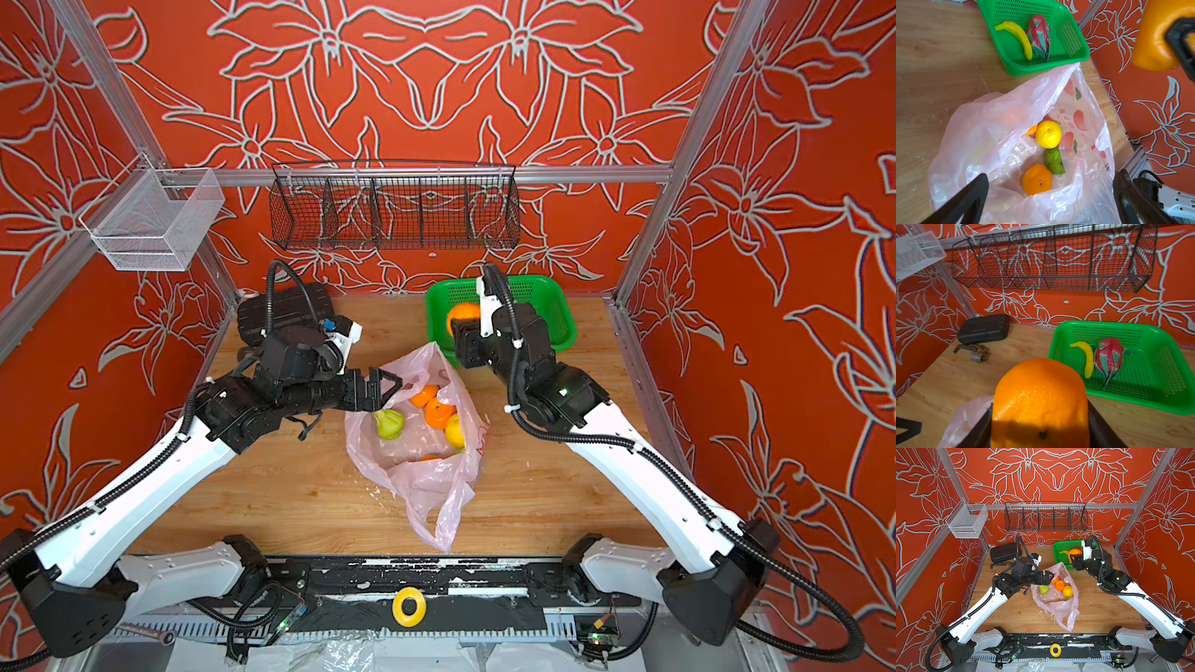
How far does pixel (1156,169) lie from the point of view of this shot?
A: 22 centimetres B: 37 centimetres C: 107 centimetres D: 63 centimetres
D: 63 centimetres

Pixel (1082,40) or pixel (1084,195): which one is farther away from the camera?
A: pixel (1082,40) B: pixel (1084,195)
A: pixel (1082,40)

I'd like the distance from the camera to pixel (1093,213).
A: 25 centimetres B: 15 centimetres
A: 25 centimetres

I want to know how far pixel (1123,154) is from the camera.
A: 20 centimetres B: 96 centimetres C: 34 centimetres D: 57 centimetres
D: 57 centimetres

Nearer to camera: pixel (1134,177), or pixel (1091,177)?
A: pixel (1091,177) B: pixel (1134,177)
A: pixel (1091,177)

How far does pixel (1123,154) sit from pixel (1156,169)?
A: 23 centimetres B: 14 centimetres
A: 23 centimetres

